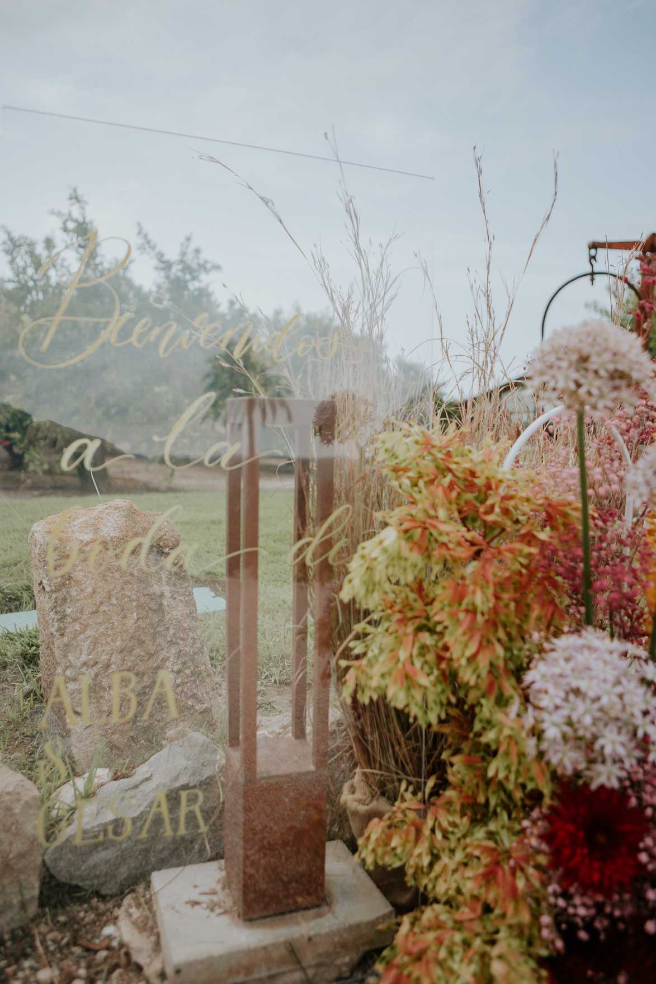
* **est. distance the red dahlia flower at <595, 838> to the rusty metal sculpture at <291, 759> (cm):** 43
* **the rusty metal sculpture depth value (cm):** 114
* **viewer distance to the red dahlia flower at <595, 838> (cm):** 87
